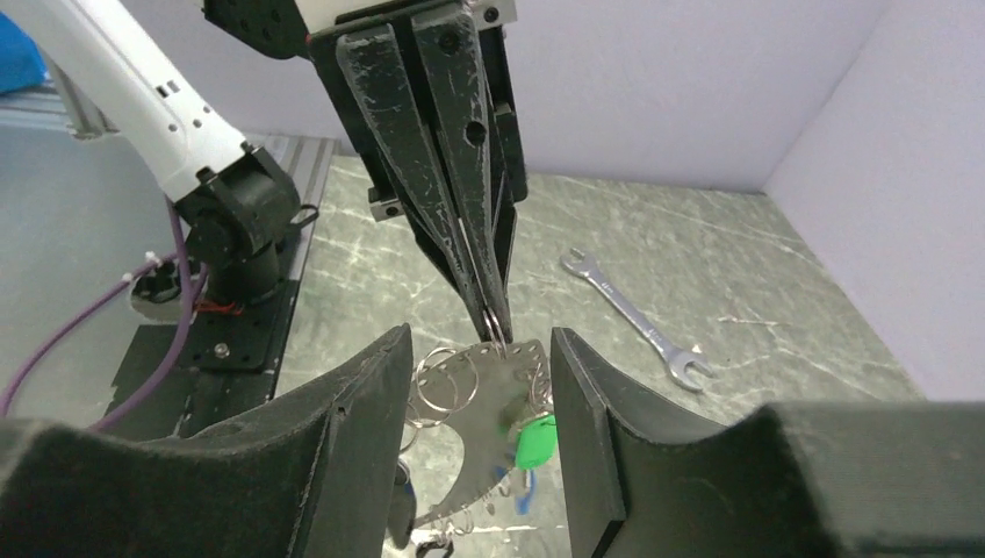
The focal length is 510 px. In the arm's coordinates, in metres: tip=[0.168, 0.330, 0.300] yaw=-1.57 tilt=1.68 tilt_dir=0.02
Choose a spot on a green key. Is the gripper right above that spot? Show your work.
Green key: at (538, 435)
Where the gripper would land: (458, 433)
Error right in the picture ~ 0.030 m
Error up in the picture ~ 0.003 m
Picture right, in the arm's axes = (cos(yaw), sin(yaw)) = (cos(-1.57), sin(-1.57)) = (0.001, -1.000)
Picture up, in the arm's axes = (-sin(yaw), cos(yaw)) = (1.000, 0.001)
Move = error right * picture right + error up * picture up = 0.030 * (0.001, -1.000) + 0.003 * (1.000, 0.001) = (0.003, -0.030) m
Target = tip + move = (0.168, 0.330) + (0.003, -0.030) = (0.171, 0.300) m
Length of the move = sqrt(0.003**2 + (-0.030)**2) = 0.030 m
Lined up (within 0.02 m)? 0.030 >= 0.02, so no
